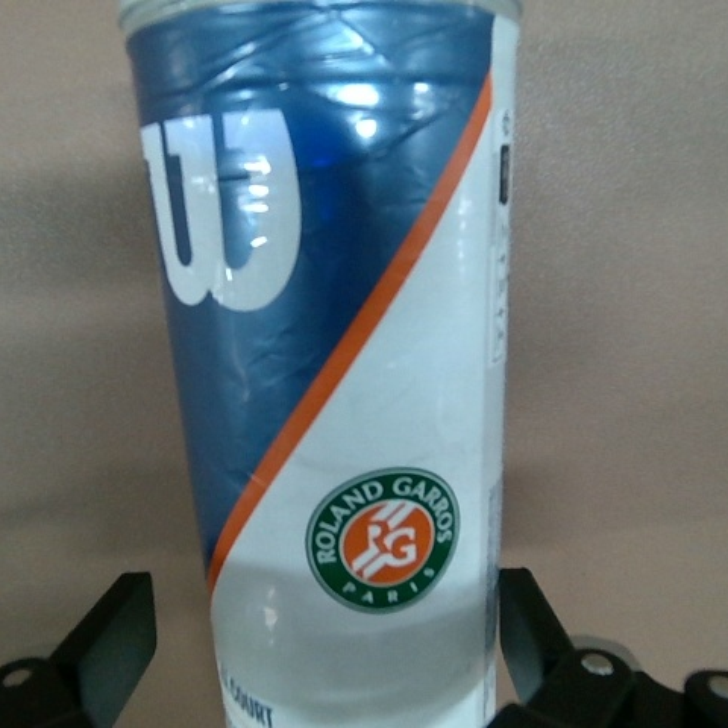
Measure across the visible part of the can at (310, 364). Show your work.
Actual size ≈ 6.2 cm
Edge pixels: (175, 364), (505, 364)
Size in pixels = 505 - 175 = 330 px
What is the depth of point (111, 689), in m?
0.12
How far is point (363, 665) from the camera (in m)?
0.11
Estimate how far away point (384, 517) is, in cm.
10.5
